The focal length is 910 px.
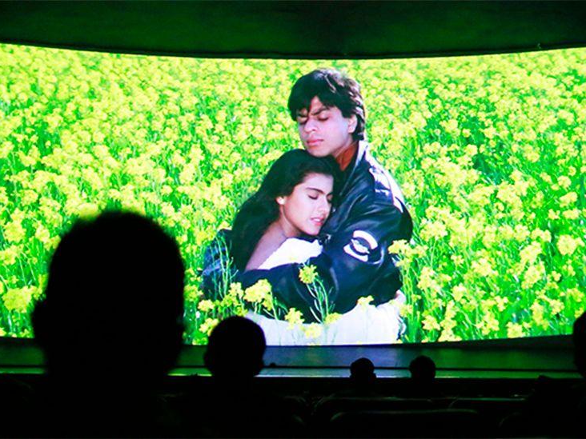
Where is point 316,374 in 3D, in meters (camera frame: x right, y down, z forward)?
(0.17, 1.14, 6.69)

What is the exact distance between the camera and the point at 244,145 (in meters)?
7.71

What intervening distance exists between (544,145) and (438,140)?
883 millimetres

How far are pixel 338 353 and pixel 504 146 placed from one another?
7.34 feet

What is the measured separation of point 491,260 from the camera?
763 centimetres

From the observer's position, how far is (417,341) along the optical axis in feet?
24.8

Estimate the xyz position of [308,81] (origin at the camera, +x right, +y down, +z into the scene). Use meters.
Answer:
(0.13, -1.18, 7.77)

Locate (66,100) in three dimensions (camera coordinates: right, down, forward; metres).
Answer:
(-1.89, -1.00, 7.54)

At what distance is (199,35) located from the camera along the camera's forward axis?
24.5 feet

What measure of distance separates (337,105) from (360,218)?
0.99 meters

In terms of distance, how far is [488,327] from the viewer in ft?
24.9

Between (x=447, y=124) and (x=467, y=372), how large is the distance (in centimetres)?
212

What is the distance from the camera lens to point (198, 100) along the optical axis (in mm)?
7694

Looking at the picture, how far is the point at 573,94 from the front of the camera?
764 centimetres

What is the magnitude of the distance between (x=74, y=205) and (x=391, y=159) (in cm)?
269

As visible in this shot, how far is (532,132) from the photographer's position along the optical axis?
7.69 m

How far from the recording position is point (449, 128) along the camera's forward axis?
776cm

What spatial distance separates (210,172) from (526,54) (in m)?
2.87
